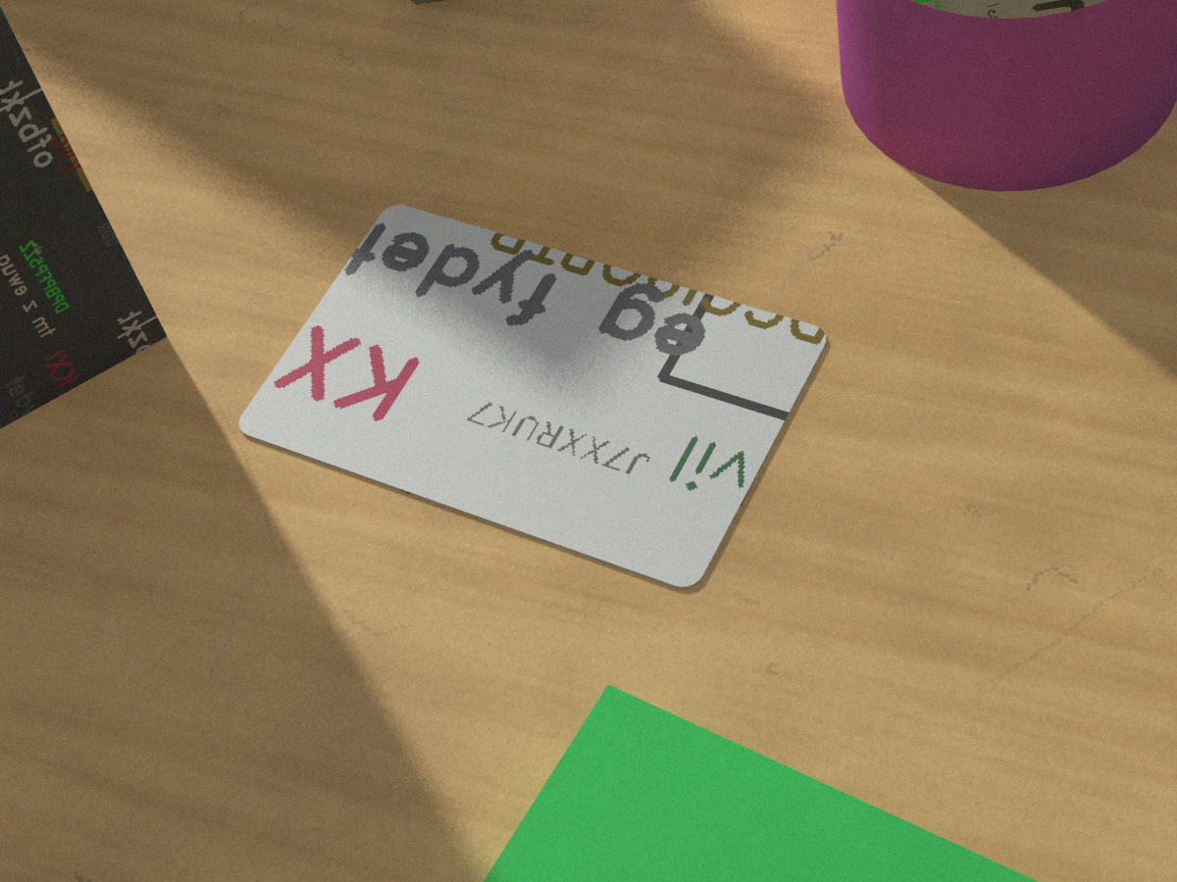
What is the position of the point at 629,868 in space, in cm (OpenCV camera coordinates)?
(0.6, 5.9, 28.3)

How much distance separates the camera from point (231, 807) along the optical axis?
0.303m

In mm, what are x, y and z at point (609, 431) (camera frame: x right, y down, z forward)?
(3, -2, 331)

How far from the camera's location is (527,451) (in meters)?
0.332

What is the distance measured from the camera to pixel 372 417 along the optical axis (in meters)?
0.340

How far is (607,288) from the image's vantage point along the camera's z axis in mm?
349

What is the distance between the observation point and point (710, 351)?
33.8 centimetres

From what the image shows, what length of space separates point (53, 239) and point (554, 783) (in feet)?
0.396

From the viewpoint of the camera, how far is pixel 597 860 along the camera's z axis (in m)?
0.285

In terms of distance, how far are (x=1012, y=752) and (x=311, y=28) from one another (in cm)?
20.2

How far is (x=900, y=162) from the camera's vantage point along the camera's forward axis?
1.168ft

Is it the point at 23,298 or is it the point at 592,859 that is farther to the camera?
the point at 23,298

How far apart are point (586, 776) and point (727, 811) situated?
0.069ft

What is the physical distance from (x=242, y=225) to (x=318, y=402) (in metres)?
0.046

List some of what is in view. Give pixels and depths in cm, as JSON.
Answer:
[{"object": "card", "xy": [539, 392], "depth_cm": 33.8}]

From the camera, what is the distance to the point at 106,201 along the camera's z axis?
1.247 ft
